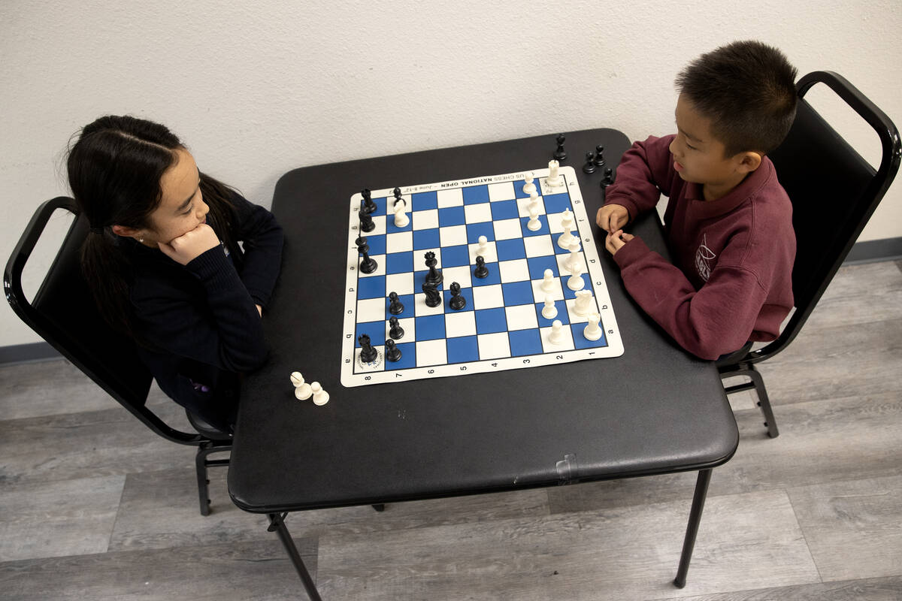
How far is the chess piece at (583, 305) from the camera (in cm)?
129.8
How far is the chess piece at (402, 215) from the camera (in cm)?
158.0
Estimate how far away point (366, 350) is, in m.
1.278
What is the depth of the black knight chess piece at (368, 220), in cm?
157.6
